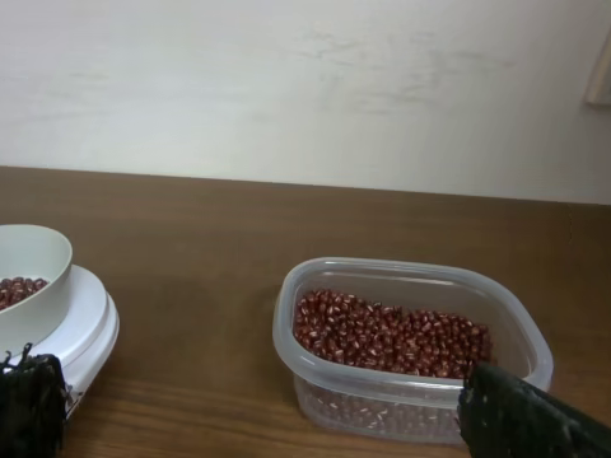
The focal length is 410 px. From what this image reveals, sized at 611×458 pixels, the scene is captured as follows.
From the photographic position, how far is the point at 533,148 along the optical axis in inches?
23.16

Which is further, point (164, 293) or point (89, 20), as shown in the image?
point (89, 20)

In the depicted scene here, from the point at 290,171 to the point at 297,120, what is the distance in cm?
7.7

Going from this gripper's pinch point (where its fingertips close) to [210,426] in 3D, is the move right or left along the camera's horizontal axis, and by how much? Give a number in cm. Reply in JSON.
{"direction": "left", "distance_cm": 5.4}

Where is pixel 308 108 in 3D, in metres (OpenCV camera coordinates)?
(0.003, -0.166, 0.572)

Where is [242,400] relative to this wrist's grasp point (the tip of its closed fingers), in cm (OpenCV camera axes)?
(-3.6, 8.6, 19.3)

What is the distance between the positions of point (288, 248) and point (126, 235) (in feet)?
0.621

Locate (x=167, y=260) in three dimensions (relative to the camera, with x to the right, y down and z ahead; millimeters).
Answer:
(-148, 33, 431)

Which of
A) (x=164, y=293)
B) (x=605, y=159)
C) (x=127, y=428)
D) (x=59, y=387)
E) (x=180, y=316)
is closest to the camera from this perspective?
(x=59, y=387)

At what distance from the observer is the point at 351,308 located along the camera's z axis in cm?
30.9

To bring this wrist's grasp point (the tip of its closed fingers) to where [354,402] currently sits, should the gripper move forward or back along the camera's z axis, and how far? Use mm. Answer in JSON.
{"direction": "forward", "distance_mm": 148}

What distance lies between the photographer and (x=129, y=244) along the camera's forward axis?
45.0cm

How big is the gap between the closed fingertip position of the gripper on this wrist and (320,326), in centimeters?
19.4

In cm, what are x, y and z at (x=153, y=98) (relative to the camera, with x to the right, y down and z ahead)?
(-21.7, -18.6, 57.1)

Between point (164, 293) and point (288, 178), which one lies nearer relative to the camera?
point (164, 293)

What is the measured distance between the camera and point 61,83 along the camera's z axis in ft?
1.852

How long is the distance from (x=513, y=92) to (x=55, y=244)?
55.6 cm

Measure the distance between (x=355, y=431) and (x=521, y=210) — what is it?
17.68 inches

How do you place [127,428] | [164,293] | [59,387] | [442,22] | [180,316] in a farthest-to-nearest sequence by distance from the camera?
[442,22] > [164,293] > [180,316] > [127,428] > [59,387]

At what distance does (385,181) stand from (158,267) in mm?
354

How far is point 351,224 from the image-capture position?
52.7 centimetres

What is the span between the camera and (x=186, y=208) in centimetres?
53.7

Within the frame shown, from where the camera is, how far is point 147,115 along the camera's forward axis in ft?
1.914

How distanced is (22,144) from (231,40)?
1.228 ft

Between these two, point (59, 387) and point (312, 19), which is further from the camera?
point (312, 19)

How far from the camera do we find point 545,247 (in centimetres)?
50.9

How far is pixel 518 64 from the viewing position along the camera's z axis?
21.14 inches
